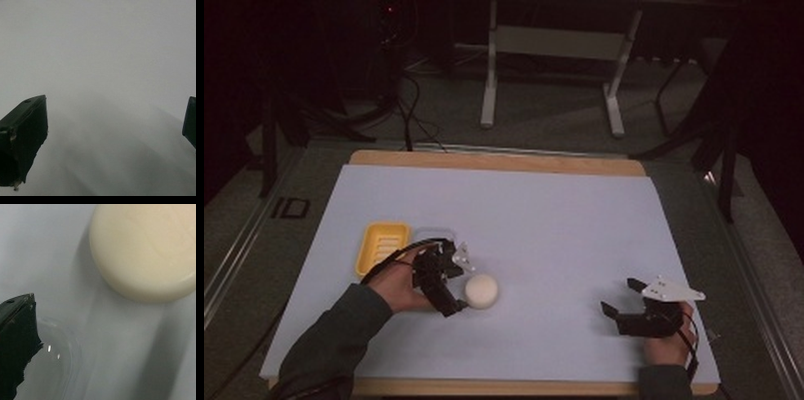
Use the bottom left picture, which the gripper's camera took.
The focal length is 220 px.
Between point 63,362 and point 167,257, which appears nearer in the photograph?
point 167,257

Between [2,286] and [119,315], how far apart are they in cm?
7.8

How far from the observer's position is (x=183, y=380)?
0.129 metres

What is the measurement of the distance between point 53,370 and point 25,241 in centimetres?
8.5

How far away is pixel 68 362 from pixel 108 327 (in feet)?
0.107

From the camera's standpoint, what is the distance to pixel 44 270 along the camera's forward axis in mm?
145

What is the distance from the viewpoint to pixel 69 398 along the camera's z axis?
136 millimetres

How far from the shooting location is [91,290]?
14.0cm

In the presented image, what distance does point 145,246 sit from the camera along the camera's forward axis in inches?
3.95

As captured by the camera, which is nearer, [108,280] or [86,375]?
[108,280]

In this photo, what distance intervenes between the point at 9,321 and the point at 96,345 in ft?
0.231

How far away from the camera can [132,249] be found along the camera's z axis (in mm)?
101

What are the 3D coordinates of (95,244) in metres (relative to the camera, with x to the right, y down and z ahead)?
(-0.001, -0.027, 0.107)

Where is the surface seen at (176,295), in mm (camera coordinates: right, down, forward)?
(36, -3, 101)

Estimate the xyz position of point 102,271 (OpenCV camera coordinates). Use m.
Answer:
(0.002, -0.015, 0.108)

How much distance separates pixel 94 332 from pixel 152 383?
0.150 ft

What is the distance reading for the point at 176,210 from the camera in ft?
0.329

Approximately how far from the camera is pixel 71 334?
0.457 feet

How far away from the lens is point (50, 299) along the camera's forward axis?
5.62 inches

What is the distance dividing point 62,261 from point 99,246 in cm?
4.6

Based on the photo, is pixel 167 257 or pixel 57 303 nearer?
pixel 167 257
